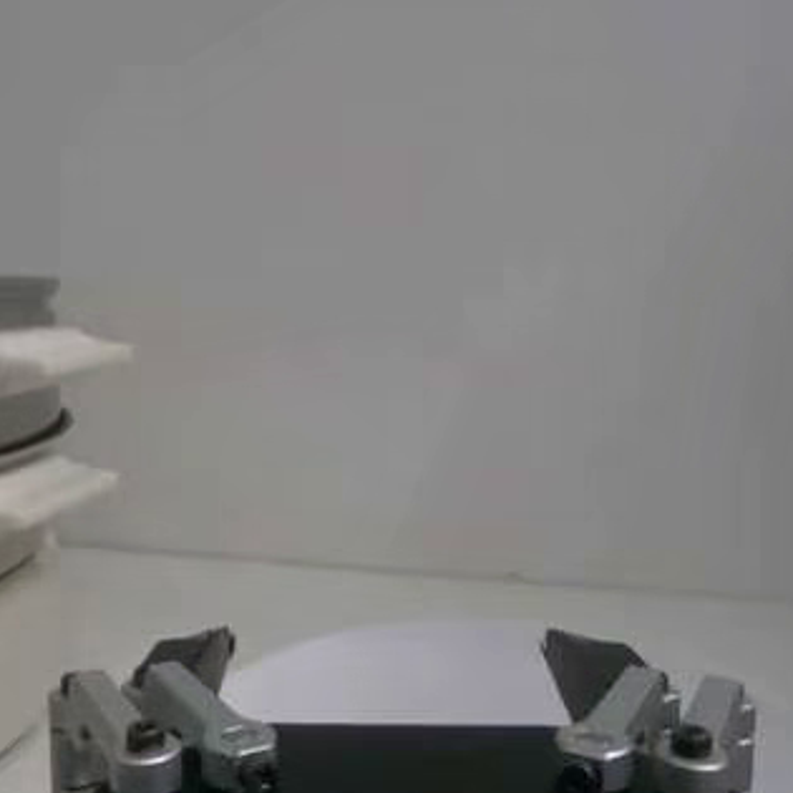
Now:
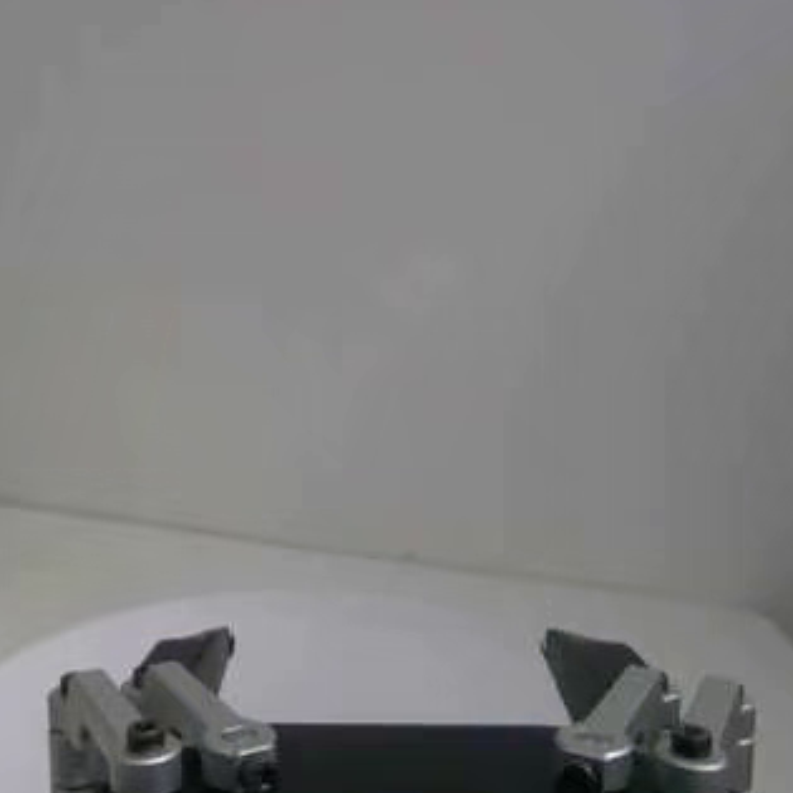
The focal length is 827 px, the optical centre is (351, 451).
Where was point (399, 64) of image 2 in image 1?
[480, 99]
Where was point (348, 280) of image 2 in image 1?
[442, 311]
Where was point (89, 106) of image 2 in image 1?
[179, 164]
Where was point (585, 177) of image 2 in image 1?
[672, 194]
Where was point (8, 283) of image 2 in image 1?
[110, 337]
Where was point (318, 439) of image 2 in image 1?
[420, 467]
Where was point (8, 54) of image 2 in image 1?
[99, 120]
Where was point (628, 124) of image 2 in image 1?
[712, 139]
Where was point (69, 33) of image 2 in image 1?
[156, 96]
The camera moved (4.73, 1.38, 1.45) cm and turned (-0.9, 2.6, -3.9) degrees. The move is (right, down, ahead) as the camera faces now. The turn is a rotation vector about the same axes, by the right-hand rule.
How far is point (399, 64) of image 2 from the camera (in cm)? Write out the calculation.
Same point in image 1: (480, 99)
Lens distortion: small
Corrected for the turn = (480, 99) rotated by (0.9, -2.6, 3.9) degrees = (467, 94)
Parallax in x = 467 - 399 = 68 px
Pixels from centre = 467 - 351 = 116 px
Depth = (focal length * move right - pixels from centre * move ahead) / parallax = (827 * 4.73 - 116 * 1.45) / 68 = (3911.71 - 168.2) / 68 = 3743.51 / 68 = 55.1 cm
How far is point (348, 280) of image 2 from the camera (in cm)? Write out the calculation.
Same point in image 1: (442, 311)
Lens distortion: small
Corrected for the turn = (442, 311) rotated by (0.9, -2.6, 3.9) degrees = (414, 303)
Parallax in x = 414 - 348 = 66 px
Pixels from centre = 414 - 351 = 63 px
Depth = (focal length * move right - pixels from centre * move ahead) / parallax = (827 * 4.73 - 63 * 1.45) / 66 = (3911.71 - 91.35) / 66 = 3820.36 / 66 = 57.9 cm
